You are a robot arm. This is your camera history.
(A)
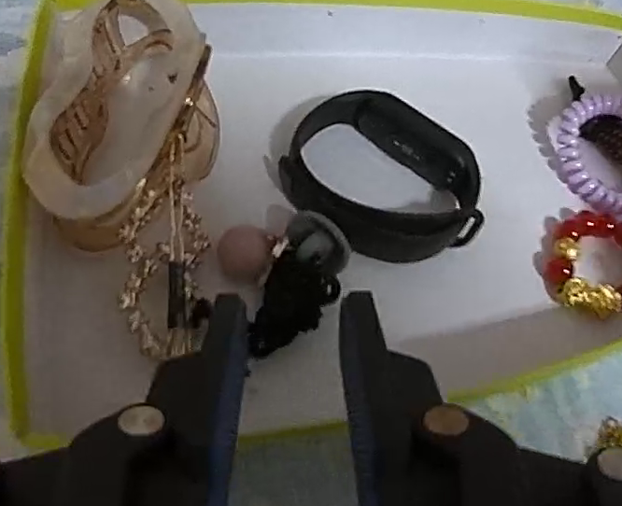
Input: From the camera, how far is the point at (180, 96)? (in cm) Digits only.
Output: 15
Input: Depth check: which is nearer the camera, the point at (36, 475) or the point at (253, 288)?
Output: point at (36, 475)
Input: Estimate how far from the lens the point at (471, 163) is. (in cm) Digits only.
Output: 18
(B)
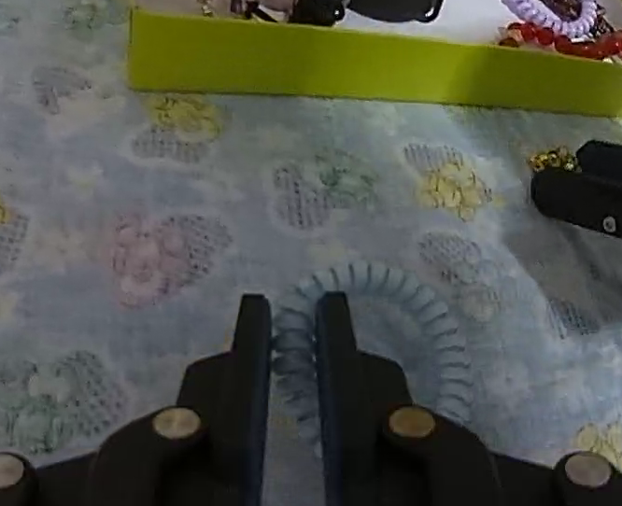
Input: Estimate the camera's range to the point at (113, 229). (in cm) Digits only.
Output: 16
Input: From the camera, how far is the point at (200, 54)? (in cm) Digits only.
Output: 18
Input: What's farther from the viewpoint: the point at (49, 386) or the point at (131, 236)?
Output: point at (131, 236)
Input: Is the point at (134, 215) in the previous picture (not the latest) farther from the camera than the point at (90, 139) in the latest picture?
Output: No.
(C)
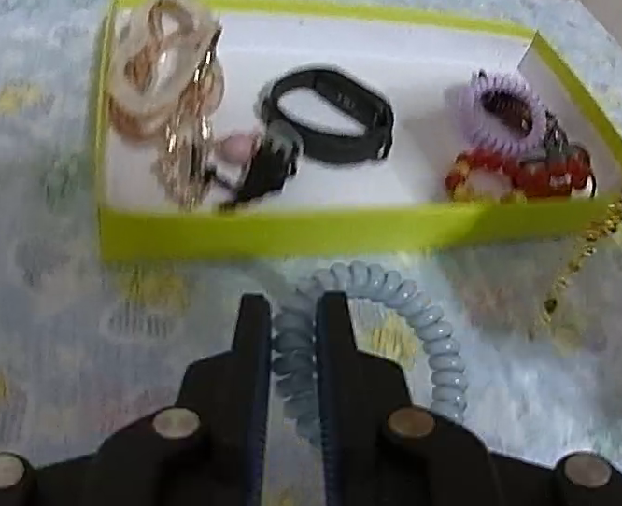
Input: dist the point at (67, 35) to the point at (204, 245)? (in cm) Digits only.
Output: 17
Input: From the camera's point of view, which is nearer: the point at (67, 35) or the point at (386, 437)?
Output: point at (386, 437)
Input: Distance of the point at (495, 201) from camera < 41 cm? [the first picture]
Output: Yes.
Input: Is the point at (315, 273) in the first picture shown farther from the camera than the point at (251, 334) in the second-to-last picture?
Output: Yes.
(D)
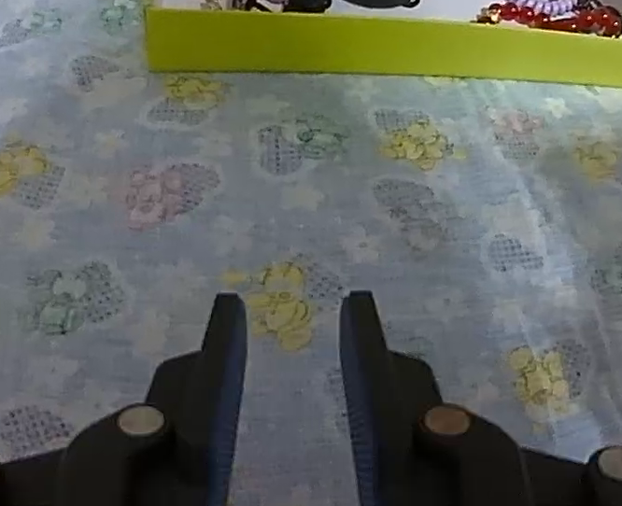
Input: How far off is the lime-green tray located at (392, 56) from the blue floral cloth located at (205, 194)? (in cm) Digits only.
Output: 10
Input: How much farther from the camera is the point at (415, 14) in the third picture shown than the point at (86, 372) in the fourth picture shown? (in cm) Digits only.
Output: 16
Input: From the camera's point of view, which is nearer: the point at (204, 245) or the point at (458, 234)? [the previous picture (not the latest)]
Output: point at (204, 245)
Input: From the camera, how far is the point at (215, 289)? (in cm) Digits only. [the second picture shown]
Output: 15
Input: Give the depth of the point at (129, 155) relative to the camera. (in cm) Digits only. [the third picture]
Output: 25
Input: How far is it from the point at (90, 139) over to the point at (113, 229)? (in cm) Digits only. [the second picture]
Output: 4
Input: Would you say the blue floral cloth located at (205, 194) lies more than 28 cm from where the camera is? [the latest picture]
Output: No.
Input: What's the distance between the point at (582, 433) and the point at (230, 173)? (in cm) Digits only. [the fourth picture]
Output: 16
